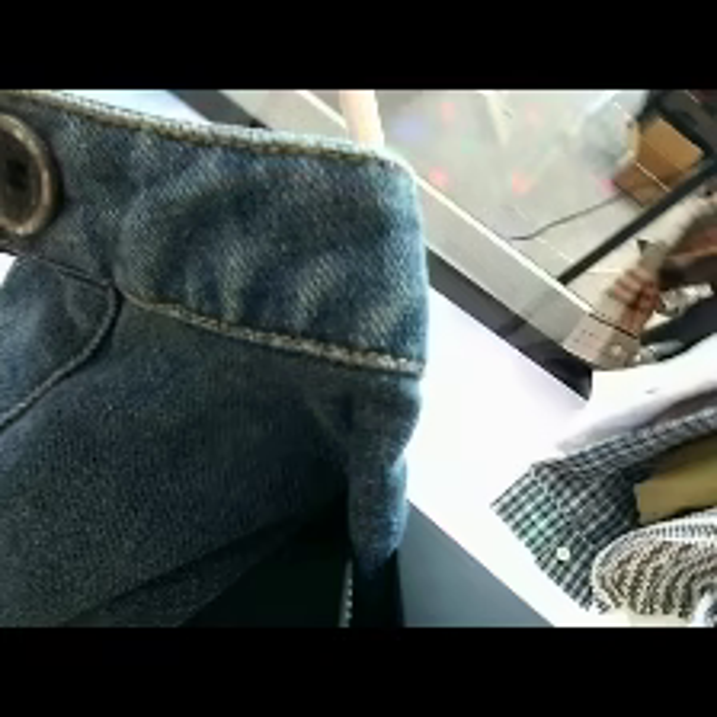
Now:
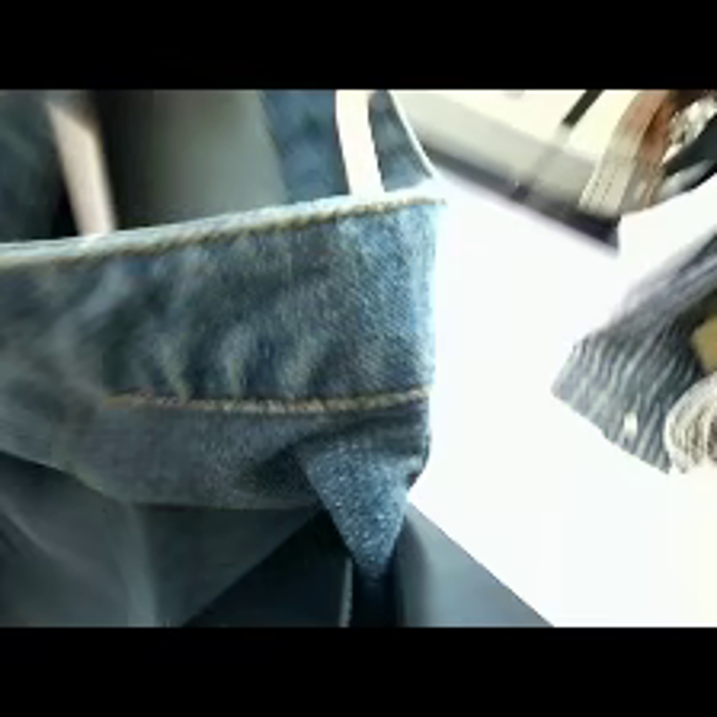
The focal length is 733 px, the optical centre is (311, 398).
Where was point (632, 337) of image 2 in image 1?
[579, 478]
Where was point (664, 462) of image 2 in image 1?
[585, 598]
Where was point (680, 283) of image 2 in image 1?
[632, 440]
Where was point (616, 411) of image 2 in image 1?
[550, 541]
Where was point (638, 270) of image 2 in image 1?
[598, 419]
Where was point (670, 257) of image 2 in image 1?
[627, 415]
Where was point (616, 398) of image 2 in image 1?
[553, 529]
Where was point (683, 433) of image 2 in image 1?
[608, 576]
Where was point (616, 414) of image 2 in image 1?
[549, 544]
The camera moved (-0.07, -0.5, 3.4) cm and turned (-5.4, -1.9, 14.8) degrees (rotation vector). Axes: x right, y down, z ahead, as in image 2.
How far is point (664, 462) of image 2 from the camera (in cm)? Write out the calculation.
Match in image 1: (585, 598)
Lens distortion: small
Without the rotation = (585, 598) rotated by (5.4, 1.9, -14.8) degrees = (641, 450)
Disparity in x = 641 - 664 = -23 px
Pixels from centre = 641 - 311 = 330 px
Depth = (focal length * move right - pixels from centre * move ahead) / disparity = (733 * (-0.07) - 330 * 3.4) / (-23) = (-51.31 - 1122) / (-23) = -1173.31 / (-23) = 51.0 cm
